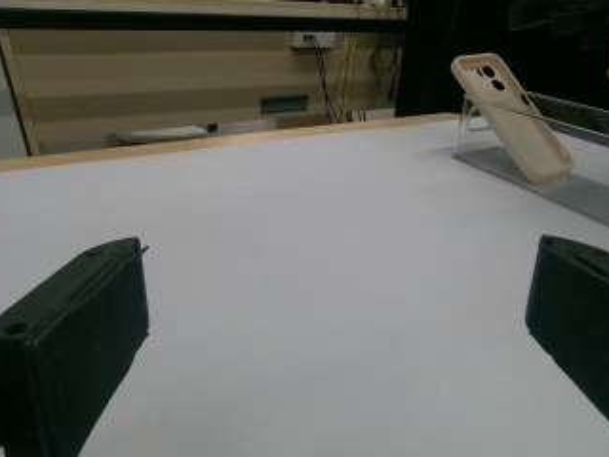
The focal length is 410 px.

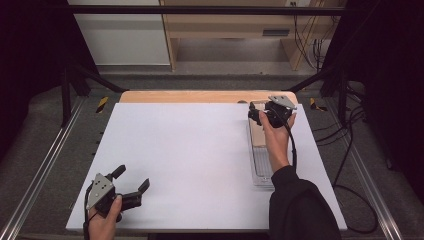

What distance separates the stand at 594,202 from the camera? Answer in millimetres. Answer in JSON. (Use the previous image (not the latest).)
{"estimate_mm": 401}

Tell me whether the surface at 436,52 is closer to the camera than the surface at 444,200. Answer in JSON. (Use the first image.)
{"estimate": false}

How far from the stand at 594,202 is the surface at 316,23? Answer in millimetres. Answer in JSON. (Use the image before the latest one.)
{"estimate_mm": 1048}

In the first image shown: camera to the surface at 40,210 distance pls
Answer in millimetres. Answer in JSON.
{"estimate_mm": 325}

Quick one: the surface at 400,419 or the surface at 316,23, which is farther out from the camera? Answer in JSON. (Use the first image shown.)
{"estimate": "surface at 316,23"}

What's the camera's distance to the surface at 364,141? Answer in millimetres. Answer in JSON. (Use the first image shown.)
{"estimate_mm": 535}

